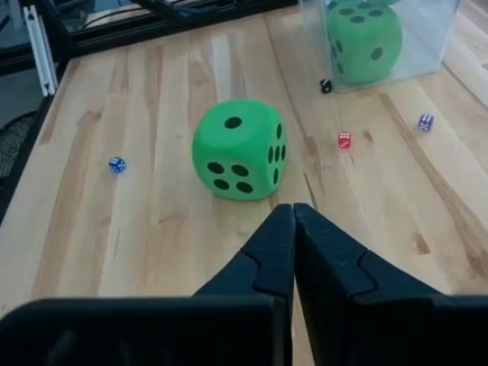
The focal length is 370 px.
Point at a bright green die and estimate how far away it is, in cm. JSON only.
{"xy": [239, 136], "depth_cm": 34.5}
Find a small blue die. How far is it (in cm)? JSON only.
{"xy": [117, 164], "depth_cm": 45.4}
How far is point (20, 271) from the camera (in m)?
0.38
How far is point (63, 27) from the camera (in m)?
0.65
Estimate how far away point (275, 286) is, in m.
0.06
